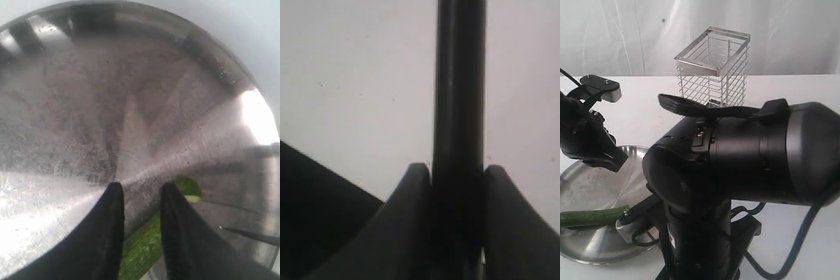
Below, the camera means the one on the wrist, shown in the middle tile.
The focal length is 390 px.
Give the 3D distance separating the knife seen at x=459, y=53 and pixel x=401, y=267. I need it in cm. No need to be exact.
Somewhere around 6 centimetres.
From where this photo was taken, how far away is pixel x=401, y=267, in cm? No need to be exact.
It's 7 centimetres away.
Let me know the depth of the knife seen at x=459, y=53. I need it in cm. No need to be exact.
Somewhere near 11 centimetres.
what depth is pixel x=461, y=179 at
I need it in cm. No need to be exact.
Close to 11 centimetres.
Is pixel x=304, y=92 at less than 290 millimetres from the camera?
yes
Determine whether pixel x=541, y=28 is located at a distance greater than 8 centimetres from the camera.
yes
